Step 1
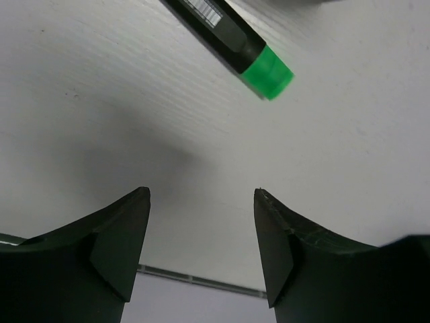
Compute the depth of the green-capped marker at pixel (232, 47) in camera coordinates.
About 0.173 meters

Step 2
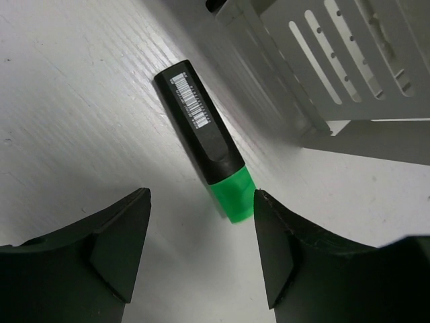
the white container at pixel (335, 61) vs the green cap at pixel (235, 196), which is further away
The green cap

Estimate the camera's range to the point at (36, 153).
About 0.146 meters

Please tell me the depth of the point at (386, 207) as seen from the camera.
About 0.225 meters

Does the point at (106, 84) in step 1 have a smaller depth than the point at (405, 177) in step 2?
Yes

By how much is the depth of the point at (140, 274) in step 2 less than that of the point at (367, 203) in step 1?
0.111 meters

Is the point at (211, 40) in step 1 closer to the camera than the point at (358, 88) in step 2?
No

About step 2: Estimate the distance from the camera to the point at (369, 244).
About 0.226 meters

